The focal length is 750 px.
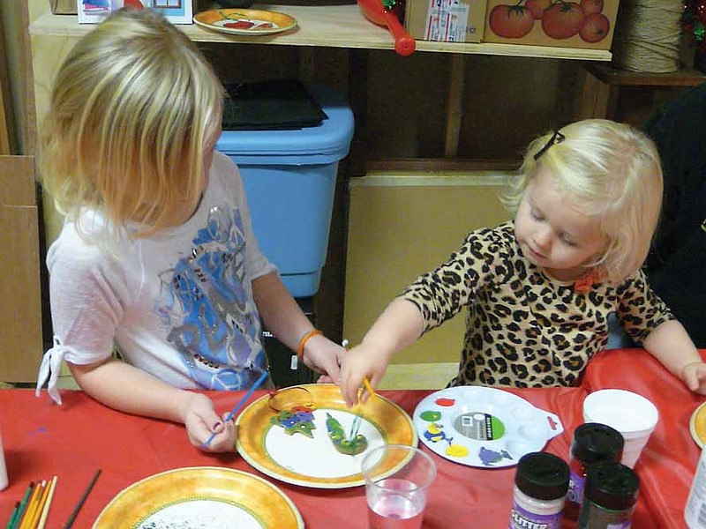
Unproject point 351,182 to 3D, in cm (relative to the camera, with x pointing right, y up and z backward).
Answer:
(0, 24, -223)

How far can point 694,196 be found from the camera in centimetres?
161

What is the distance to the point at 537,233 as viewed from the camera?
1186mm

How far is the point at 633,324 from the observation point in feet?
4.31

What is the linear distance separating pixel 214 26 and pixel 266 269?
0.71m

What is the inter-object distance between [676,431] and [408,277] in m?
1.39

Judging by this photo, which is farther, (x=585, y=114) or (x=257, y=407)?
(x=585, y=114)

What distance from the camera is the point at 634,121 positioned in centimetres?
224

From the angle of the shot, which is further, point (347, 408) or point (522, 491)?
point (347, 408)

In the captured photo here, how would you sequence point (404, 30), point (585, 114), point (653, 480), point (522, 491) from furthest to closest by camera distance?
point (585, 114) → point (404, 30) → point (653, 480) → point (522, 491)

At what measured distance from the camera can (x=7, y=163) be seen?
2051 mm

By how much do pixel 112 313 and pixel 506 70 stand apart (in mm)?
1594

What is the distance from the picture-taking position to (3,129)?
2139mm

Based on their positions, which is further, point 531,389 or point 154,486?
point 531,389

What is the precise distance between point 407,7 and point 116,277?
3.61 feet

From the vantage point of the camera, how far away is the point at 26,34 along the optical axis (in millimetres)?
2037

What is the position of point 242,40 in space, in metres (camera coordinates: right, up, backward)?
(-0.26, 0.53, -1.76)

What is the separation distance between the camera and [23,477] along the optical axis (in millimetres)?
919

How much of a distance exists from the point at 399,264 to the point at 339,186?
315 mm

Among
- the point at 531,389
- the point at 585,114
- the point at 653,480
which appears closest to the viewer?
the point at 653,480

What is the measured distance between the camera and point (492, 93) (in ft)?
7.57

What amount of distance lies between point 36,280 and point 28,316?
12 centimetres

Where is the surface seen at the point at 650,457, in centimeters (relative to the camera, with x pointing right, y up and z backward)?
(39, -25, -98)
